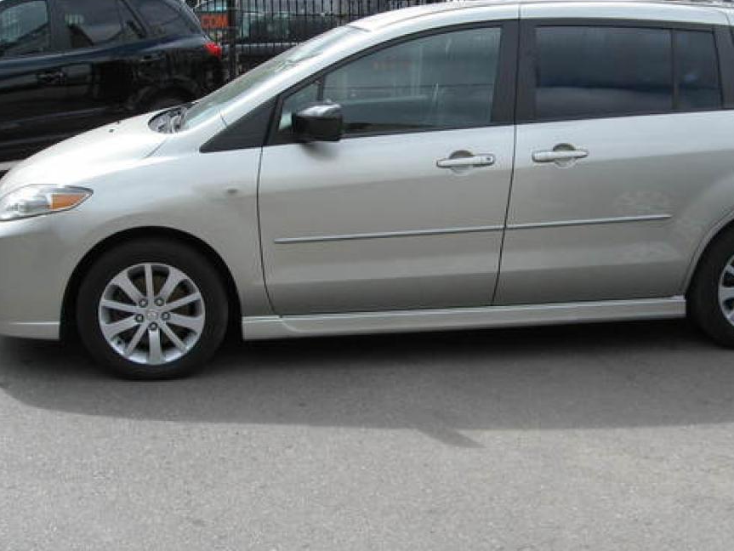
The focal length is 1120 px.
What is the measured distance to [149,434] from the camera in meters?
4.82

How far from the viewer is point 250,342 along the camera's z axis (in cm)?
610

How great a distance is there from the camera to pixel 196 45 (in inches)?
439

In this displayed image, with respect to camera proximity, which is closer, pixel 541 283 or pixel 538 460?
pixel 538 460

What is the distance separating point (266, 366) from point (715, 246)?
7.91 ft

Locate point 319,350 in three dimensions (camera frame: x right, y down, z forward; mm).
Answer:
(-249, 395, 5947)

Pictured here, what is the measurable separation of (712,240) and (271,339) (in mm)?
2375

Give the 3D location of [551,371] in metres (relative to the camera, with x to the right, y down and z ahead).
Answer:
(0.93, 0.48, 5.67)

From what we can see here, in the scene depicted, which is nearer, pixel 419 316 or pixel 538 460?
pixel 538 460

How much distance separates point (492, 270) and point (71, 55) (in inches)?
239

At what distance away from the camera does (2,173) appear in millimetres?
11588

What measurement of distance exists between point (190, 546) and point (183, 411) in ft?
4.28

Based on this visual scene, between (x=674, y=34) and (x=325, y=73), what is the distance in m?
1.85

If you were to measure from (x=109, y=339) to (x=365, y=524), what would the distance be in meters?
1.91

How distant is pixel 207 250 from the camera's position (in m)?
5.43

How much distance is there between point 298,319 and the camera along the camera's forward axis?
5.52 meters

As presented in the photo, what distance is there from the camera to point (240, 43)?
16.3 meters

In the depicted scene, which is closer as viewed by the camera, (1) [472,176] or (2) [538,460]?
(2) [538,460]

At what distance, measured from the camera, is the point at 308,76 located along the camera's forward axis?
18.0 feet

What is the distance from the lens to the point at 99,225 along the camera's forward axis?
17.3 feet

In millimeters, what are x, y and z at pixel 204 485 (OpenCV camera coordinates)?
(-612, 795, 4326)
